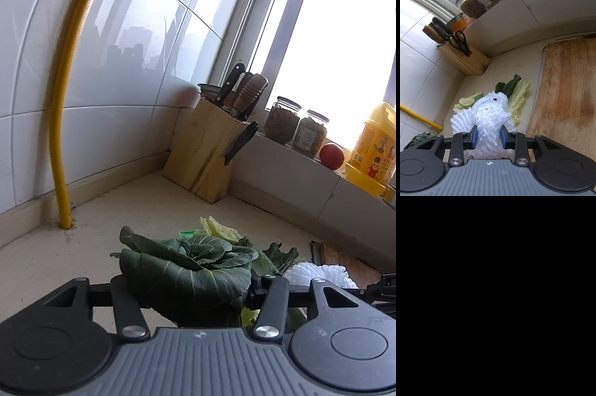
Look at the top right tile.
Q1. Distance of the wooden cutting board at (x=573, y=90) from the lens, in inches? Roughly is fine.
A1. 6in

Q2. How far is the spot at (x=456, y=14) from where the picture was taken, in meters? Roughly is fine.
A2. 0.45m

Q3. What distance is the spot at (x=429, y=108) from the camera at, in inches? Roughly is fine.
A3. 17in

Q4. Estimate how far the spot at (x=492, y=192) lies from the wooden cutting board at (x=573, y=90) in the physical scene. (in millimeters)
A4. 171mm

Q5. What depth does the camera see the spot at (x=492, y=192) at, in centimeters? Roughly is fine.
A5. 3cm

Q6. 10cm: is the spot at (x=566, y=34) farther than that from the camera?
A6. yes

